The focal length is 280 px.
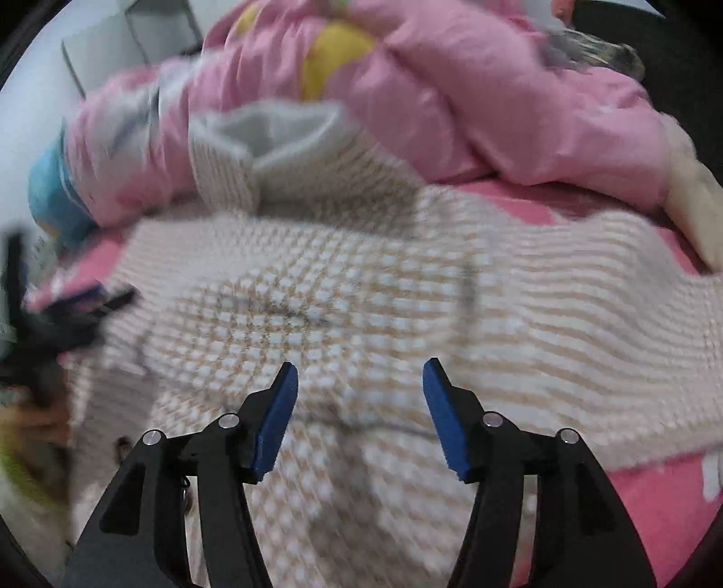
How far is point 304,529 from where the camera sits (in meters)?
0.12

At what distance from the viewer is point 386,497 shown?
4.84 inches

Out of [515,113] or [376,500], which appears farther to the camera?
[515,113]

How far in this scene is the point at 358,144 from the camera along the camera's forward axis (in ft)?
0.63

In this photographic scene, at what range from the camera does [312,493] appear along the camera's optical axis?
12.9cm

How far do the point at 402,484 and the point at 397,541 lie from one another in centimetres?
3.6

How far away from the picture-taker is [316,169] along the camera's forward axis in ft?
0.71

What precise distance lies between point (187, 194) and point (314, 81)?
0.769 feet

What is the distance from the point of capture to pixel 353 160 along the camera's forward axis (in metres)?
0.20

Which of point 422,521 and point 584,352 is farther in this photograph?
point 584,352

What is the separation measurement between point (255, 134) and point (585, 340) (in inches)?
12.95

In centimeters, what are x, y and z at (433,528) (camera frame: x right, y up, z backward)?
(3.9, -12.0, -10.9)

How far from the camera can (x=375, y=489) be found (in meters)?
0.13

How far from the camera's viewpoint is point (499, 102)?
0.18 m

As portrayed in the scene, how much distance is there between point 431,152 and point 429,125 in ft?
0.10

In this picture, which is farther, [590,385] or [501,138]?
[501,138]

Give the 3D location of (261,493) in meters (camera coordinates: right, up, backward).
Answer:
(-0.057, -0.113, -0.131)
